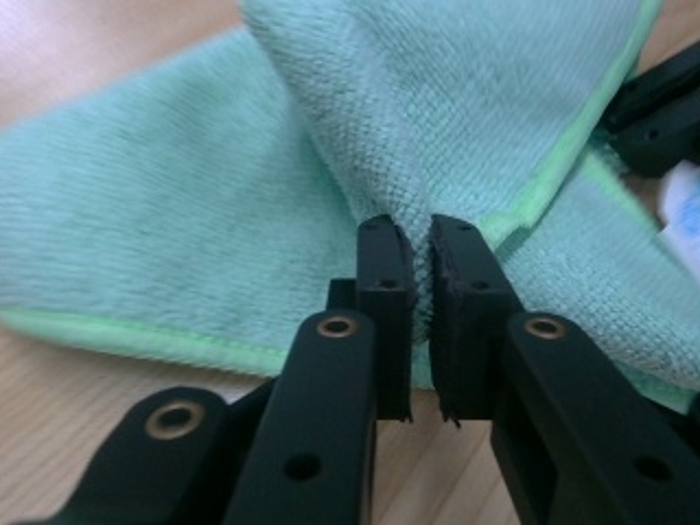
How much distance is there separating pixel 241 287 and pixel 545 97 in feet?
0.296

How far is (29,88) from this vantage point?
0.550 feet

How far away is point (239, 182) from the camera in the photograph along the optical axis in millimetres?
141

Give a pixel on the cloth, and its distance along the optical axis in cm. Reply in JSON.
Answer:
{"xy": [171, 219], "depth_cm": 12.8}

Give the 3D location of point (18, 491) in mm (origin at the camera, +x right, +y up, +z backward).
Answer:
(-74, -51, -111)

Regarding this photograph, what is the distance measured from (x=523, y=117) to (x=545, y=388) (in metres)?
0.081

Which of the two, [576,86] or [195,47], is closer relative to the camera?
[576,86]

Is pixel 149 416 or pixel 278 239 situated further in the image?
pixel 278 239

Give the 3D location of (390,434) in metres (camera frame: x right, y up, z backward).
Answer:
(0.010, -0.042, -0.116)

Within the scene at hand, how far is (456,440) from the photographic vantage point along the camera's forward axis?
11.5 cm

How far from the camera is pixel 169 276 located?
11.7 centimetres

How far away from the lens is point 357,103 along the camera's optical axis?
0.101 metres

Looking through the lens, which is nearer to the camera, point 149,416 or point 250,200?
point 149,416

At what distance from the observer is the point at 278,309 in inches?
4.66

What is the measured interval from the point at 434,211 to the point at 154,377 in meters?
0.074

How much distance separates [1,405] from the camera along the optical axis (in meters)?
0.120

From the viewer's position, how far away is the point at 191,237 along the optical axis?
127 mm

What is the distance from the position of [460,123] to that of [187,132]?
0.084 meters
